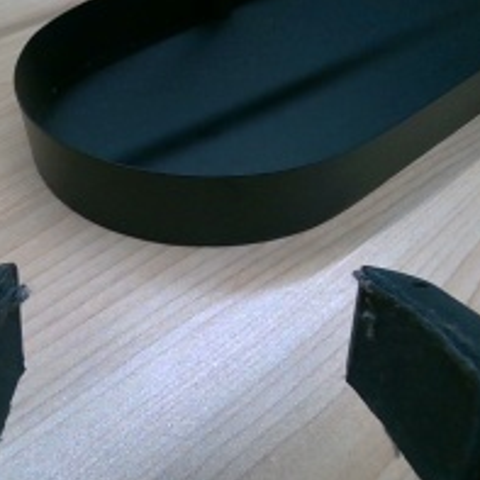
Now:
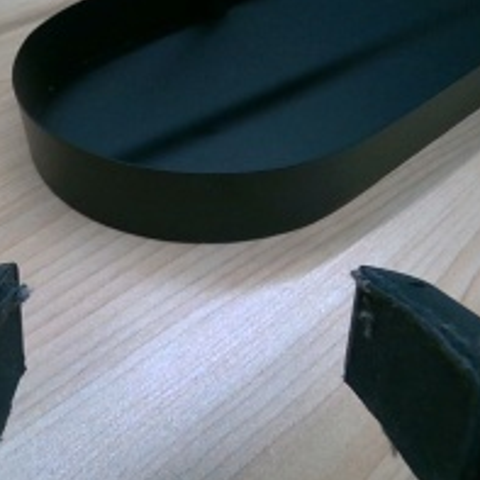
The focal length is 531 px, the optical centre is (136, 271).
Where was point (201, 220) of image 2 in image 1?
[202, 223]
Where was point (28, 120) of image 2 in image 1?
[29, 123]
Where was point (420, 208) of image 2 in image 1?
[426, 210]
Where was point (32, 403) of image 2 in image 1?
[31, 408]
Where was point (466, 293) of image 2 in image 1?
[473, 297]
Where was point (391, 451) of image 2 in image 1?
[394, 455]
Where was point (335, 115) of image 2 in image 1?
[340, 116]
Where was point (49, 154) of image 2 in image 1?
[51, 157]
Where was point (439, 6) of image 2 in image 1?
[447, 5]
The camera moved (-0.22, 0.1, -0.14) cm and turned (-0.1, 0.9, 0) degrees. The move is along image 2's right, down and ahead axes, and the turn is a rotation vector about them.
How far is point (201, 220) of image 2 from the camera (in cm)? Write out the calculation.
Match in image 1: (202, 223)
Lens distortion: small
Corrected for the turn = (202, 223) rotated by (0.1, -0.9, 0) degrees = (194, 222)
Parallax in x = 194 - 201 = -7 px, too small to triangulate
Depth by eye ≈ 17.2 cm
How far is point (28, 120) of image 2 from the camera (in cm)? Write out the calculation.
Match in image 1: (29, 123)
Lens distortion: small
Corrected for the turn = (29, 123) rotated by (0.1, -0.9, 0) degrees = (20, 122)
Parallax in x = 20 - 28 = -8 px, too small to triangulate
Depth by eye ≈ 18.3 cm
